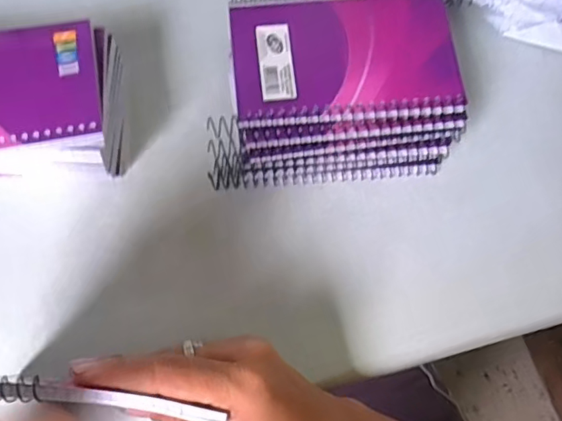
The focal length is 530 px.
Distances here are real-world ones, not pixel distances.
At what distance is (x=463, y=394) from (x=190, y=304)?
0.93 m

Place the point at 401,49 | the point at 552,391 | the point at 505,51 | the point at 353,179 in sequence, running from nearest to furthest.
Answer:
the point at 401,49 → the point at 353,179 → the point at 505,51 → the point at 552,391

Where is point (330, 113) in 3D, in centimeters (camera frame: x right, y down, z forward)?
(2.7, -5.4, 29.9)

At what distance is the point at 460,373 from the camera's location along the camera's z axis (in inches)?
43.02

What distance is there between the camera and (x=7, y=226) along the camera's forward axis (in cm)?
33.4

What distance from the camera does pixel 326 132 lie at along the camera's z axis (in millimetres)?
307

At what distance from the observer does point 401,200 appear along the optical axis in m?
0.35

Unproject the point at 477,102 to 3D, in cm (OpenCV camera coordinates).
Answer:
(13.6, -7.5, 37.6)

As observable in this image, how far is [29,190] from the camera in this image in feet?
1.12

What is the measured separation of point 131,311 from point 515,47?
0.32 metres

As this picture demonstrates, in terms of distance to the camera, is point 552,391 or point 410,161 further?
point 552,391

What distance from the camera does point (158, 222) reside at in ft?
1.11

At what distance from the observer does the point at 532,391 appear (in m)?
1.09

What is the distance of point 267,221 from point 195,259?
0.05 meters

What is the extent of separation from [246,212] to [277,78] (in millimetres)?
87

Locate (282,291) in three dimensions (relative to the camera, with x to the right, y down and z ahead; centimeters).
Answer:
(0.1, 5.1, 32.8)

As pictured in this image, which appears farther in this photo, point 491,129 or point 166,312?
point 491,129

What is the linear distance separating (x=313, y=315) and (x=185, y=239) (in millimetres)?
94

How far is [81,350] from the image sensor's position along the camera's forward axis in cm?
31.0

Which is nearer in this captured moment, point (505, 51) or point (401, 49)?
point (401, 49)

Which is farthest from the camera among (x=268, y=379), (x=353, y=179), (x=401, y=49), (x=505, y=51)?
(x=505, y=51)

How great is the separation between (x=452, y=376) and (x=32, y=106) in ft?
3.33

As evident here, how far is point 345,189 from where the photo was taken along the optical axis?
1.155ft
